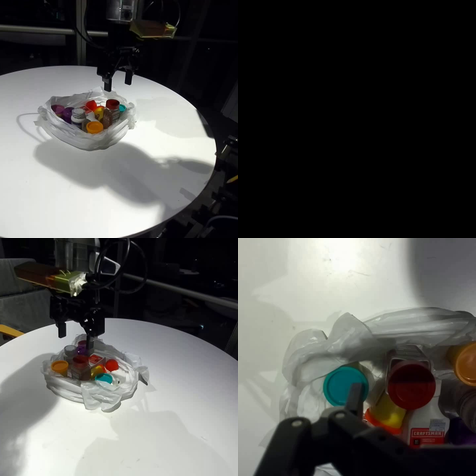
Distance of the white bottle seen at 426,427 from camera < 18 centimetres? No
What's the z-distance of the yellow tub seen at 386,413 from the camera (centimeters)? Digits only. 28.9
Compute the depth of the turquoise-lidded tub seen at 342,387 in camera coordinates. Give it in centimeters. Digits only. 27.2
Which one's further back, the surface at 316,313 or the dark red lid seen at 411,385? surface at 316,313
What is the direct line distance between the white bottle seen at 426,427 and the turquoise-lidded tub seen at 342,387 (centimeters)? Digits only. 12.0
